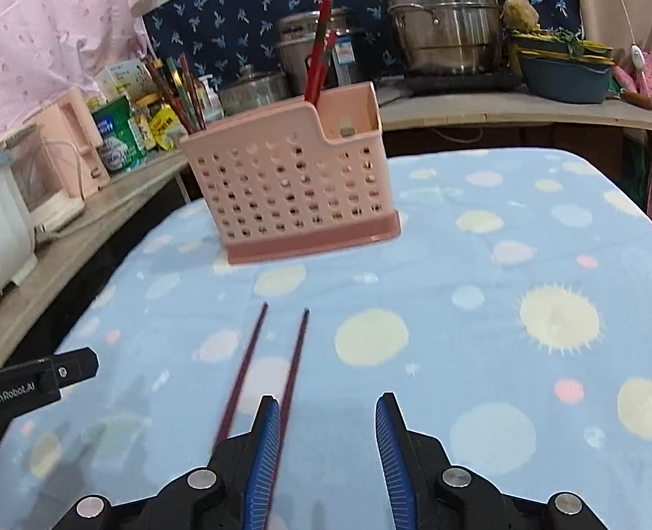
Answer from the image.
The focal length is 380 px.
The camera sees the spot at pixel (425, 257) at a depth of 0.32 m.
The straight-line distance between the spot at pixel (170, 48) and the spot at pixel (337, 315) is 1.31 m.
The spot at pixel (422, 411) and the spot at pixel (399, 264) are 0.15 m apart.
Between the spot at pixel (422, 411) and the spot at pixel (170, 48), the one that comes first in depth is the spot at pixel (422, 411).
